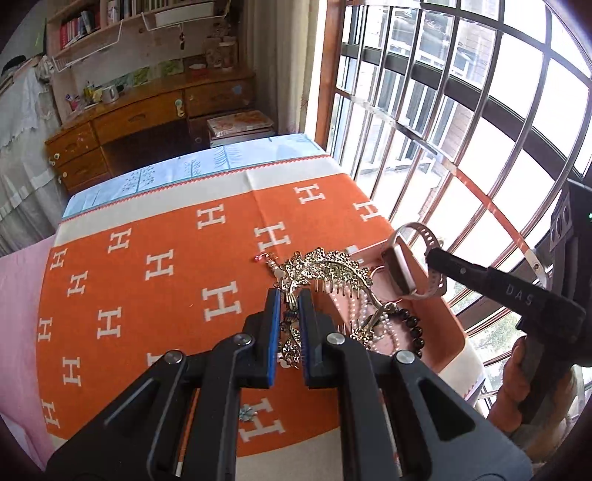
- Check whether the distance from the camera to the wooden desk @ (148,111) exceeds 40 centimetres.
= yes
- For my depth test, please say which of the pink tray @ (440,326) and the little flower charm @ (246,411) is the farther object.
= pink tray
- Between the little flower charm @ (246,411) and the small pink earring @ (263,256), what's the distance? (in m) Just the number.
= 0.201
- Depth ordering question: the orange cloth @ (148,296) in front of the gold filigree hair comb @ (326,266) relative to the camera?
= no
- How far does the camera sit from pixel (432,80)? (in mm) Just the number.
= 402
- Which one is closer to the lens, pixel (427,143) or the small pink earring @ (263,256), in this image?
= small pink earring @ (263,256)
